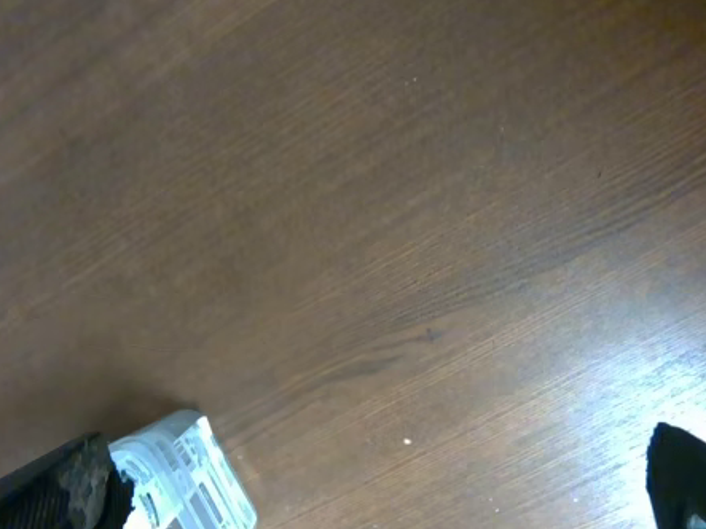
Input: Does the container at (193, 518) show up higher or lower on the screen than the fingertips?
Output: Lower.
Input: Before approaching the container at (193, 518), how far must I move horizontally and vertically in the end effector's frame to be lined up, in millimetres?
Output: Left 104 millimetres and down 200 millimetres.
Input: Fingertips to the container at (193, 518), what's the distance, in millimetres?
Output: 273 millimetres.
